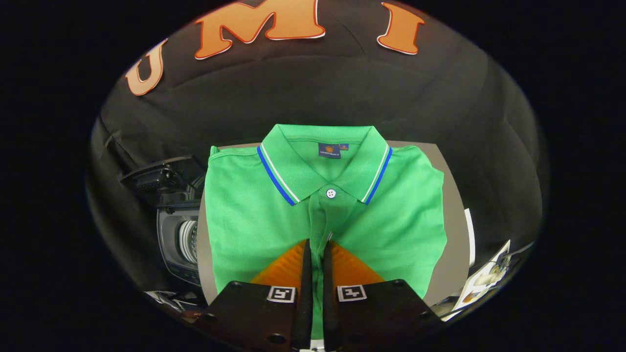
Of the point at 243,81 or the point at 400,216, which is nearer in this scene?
the point at 400,216

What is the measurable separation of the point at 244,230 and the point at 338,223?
0.087 metres

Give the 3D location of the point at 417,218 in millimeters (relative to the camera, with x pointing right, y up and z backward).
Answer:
(105, -47, -135)

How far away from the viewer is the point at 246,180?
0.502 feet

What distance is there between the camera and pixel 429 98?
0.430m

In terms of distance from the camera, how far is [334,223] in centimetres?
13.6

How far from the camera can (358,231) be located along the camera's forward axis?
132mm

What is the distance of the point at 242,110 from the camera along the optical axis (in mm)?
476

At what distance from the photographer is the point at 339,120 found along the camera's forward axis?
22.70 inches

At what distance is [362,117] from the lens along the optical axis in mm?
567

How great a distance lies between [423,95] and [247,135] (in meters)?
0.753

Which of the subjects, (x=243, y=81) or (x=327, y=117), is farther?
(x=327, y=117)

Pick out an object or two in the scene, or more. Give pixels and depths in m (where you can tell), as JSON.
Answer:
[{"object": "folded green polo shirt", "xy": [244, 220], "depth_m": 0.132}, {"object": "grey table", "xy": [452, 215]}, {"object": "dark washing machine", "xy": [178, 234]}]

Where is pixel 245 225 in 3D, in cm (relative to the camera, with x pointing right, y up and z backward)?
(-6.6, -4.9, -12.9)

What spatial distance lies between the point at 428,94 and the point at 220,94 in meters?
0.772

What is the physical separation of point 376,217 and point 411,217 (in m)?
0.041

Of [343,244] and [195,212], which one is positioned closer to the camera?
[343,244]

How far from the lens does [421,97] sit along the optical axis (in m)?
0.435
